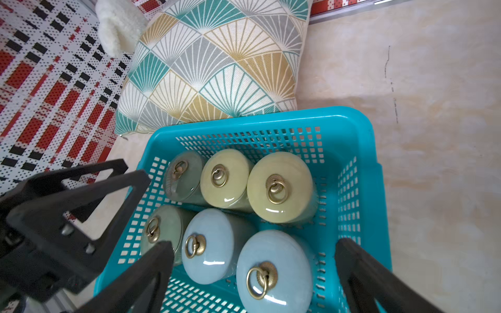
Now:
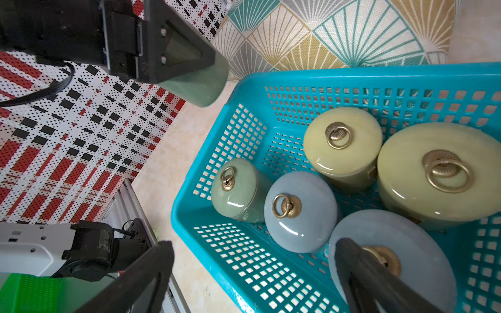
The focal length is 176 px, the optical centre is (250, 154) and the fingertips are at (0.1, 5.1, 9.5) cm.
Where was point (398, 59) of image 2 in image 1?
[259, 109]
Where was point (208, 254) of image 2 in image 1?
out of view
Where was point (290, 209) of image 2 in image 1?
[197, 248]
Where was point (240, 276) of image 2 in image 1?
out of view
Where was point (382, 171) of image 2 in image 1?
[249, 197]
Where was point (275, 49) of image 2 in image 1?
[175, 106]
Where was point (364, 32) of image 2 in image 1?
[232, 93]
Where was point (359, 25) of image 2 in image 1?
[227, 88]
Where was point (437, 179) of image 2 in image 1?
[274, 195]
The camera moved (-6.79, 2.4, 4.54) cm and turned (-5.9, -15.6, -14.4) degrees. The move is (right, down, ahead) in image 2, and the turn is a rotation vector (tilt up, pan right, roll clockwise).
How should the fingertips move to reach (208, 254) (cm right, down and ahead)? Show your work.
Match in image 1: out of view, so can't triangulate
Estimated depth ≈ 20.5 cm
Right of the camera ≈ -5.0 cm
Down from the camera ≈ 10.9 cm
Offset = (right, down, depth) - fingertips = (-5.0, 10.9, 20.5) - (0.1, 5.1, 9.5) = (-5.1, 5.8, 11.0) cm
Between the fingers? no
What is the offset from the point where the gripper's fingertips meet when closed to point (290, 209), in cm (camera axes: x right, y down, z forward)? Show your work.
Match in image 1: (197, 248)
Lens distortion: small
With the camera's turn undone = (197, 248) rotated by (5.9, 15.6, 14.4) degrees = (230, 213)
Disparity in x = 230 - 290 = -60 px
Pixels from centre = 230 - 250 = -20 px
Depth = (focal length * move right - pixels from centre * move ahead) / disparity = (176 * (-6.79) - (-20) * 4.54) / (-60) = (-1195.04 - (-90.8)) / (-60) = -1104.24 / (-60) = 18.4 cm
Right of the camera ≈ 4.2 cm
Down from the camera ≈ 5.4 cm
Offset = (right, down, depth) - fingertips = (4.2, 5.4, 18.4) - (0.1, 5.1, 9.5) = (4.1, 0.3, 8.9) cm
Between the fingers? no
